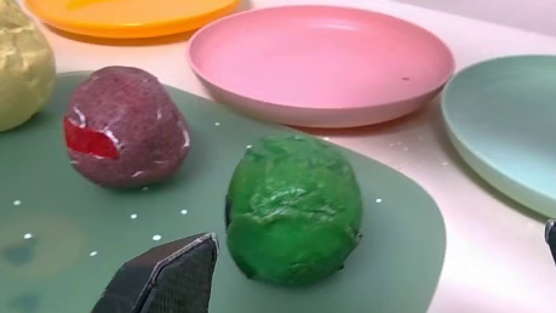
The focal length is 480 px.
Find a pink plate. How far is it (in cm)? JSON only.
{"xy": [308, 66], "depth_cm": 36.8}
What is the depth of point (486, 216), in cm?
24.4
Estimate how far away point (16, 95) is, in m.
0.26
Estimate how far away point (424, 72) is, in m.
0.35
